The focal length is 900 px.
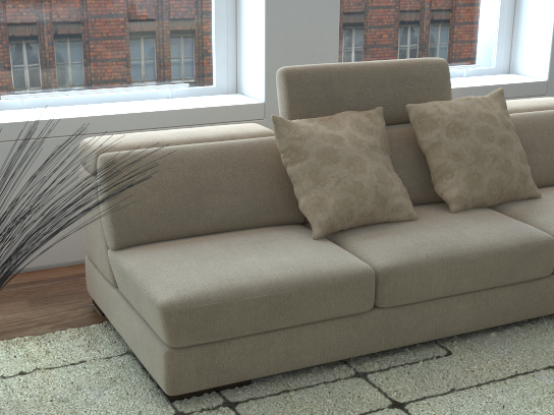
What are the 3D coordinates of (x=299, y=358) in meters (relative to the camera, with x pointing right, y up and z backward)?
(0.08, -0.51, -3.00)

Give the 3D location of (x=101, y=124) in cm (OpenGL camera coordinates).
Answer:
(-78, 37, -401)

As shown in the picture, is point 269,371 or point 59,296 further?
point 59,296

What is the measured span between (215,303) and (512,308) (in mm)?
1224

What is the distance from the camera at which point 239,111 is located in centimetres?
429

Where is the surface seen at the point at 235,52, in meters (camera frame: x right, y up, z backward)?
(-0.21, 0.78, -4.56)

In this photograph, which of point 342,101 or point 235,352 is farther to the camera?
point 342,101

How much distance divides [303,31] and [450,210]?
1259 mm

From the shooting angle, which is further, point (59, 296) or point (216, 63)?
point (216, 63)

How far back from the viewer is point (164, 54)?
14.5 ft

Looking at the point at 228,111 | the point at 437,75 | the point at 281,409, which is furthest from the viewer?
the point at 228,111

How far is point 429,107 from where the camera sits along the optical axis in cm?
368

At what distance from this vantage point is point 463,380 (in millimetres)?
3008

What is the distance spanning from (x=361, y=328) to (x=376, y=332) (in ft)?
0.22

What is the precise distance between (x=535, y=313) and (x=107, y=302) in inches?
63.8

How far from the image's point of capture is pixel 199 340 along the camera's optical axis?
9.20 feet

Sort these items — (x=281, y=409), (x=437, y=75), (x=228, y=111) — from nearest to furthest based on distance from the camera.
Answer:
1. (x=281, y=409)
2. (x=437, y=75)
3. (x=228, y=111)

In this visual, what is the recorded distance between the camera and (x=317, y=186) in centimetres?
333

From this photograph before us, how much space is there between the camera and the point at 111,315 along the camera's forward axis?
332cm

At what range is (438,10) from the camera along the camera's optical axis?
5.03 meters

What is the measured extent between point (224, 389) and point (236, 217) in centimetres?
70

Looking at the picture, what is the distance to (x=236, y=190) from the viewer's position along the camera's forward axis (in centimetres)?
336

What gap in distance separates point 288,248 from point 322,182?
1.05 feet
